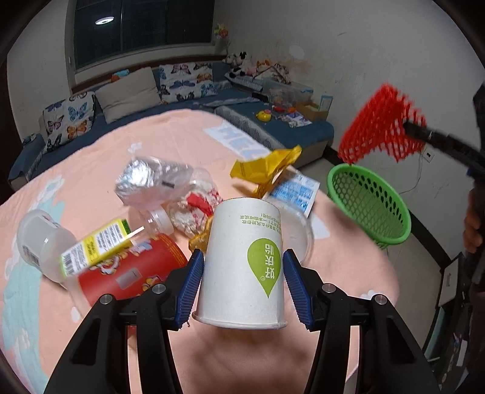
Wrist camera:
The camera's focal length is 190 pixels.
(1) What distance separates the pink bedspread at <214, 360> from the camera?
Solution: about 140 millimetres
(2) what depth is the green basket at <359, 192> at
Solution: about 505 millimetres
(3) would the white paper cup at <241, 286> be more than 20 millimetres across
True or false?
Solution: true
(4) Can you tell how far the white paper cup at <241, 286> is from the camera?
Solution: about 94 millimetres
